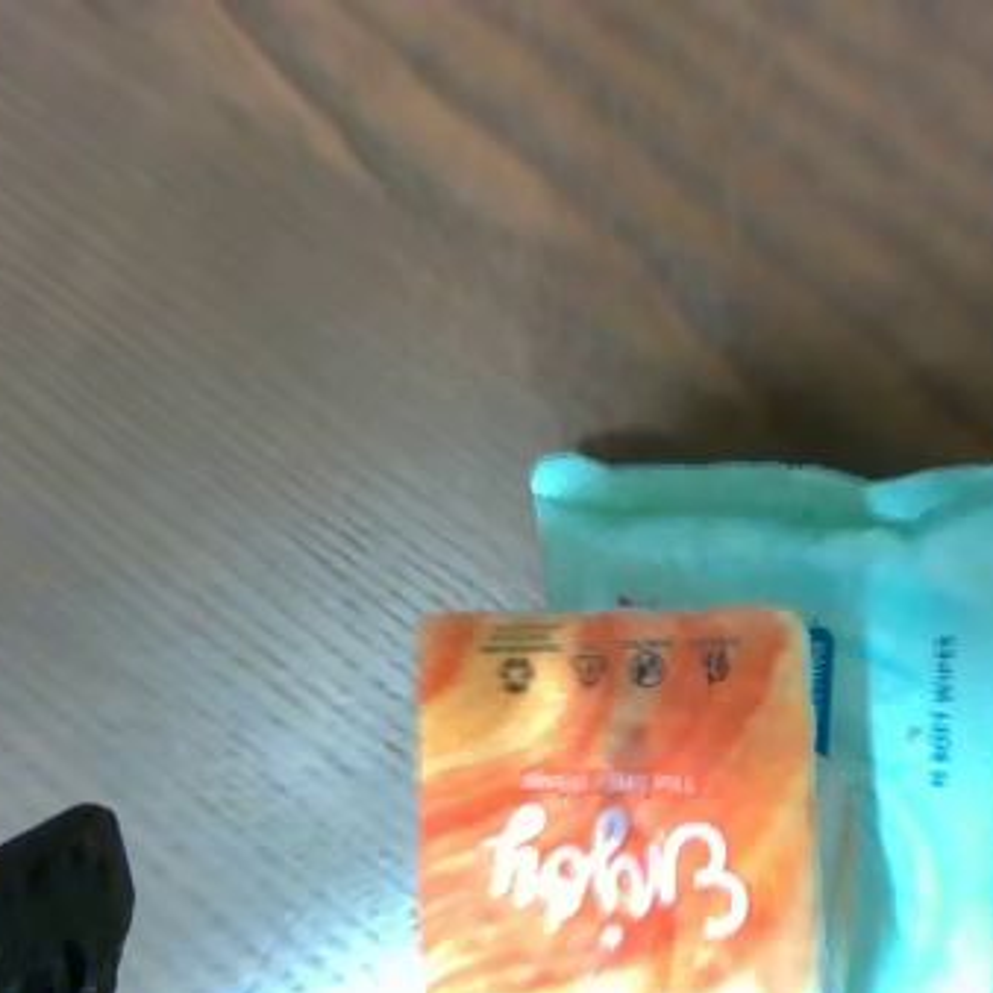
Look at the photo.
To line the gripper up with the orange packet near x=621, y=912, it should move 1 cm to the right and 2 cm down.
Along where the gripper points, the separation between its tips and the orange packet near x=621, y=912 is 1 cm.
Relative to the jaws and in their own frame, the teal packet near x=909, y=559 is 5 cm to the right, 1 cm up and 5 cm forward.
